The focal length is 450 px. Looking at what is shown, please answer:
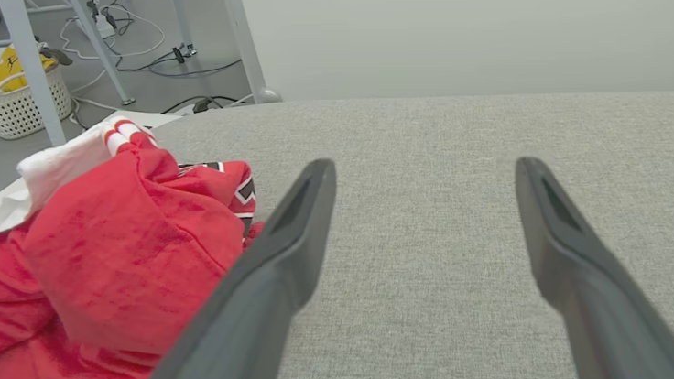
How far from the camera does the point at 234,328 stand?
7.1 cm

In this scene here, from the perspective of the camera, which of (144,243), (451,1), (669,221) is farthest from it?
(451,1)

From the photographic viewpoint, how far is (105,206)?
20.8cm

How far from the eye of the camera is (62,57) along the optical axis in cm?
138.7

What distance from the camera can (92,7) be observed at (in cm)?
207.7

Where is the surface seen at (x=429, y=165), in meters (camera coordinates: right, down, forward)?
(0.074, -0.020, 0.351)

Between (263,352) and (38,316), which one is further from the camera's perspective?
(38,316)

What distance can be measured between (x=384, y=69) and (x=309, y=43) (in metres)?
0.123

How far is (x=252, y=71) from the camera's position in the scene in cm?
76.0

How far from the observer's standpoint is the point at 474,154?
13.85 inches

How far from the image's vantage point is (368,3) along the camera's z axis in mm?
625

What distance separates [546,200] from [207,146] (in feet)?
1.307

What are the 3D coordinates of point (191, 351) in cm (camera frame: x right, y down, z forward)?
(-2.0, 2.2, 6.8)

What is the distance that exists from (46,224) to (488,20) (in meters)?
0.571

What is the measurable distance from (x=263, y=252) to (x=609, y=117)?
389mm

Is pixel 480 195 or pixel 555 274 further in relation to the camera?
pixel 480 195

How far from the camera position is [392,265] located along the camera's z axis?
0.935 ft

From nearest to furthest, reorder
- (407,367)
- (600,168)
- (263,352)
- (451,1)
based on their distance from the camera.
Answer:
(263,352)
(407,367)
(600,168)
(451,1)

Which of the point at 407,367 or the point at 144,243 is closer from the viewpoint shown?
the point at 144,243

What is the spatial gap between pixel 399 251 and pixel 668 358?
236 millimetres

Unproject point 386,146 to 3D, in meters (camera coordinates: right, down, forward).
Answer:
(0.043, -0.038, 0.383)

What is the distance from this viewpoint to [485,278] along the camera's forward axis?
26.2 cm

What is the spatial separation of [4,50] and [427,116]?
4.745ft
